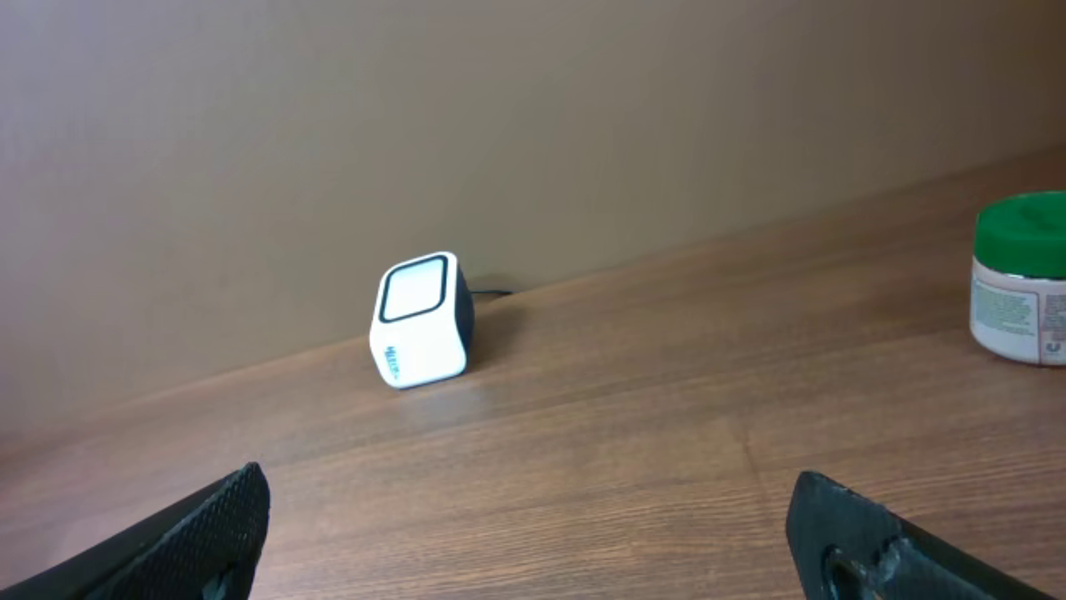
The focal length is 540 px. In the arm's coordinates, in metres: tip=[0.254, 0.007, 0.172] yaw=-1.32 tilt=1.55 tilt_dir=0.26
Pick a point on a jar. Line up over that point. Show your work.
Jar: pixel (1020, 242)
Where the gripper would land: below the image
Gap right in the image ≈ 0.247 m
Gap up in the image ≈ 0.209 m
Image right, in the arm's axes = (cos(yaw), sin(yaw)) = (cos(-1.32), sin(-1.32)) = (0.248, -0.969)
Image up, in the arm's axes = (-sin(yaw), cos(yaw)) = (0.969, 0.248)
Move = gap right × image right + gap up × image up = 0.247 × (0.248, -0.969) + 0.209 × (0.969, 0.248) = (0.264, -0.188) m
New position = tip + move = (0.254, 0.007) + (0.264, -0.188) = (0.518, -0.181) m
Length of the move = √(0.264² + (-0.188)²) = 0.324 m
Lined up already (within 0.02 m)? 0.324 ≥ 0.02, so no
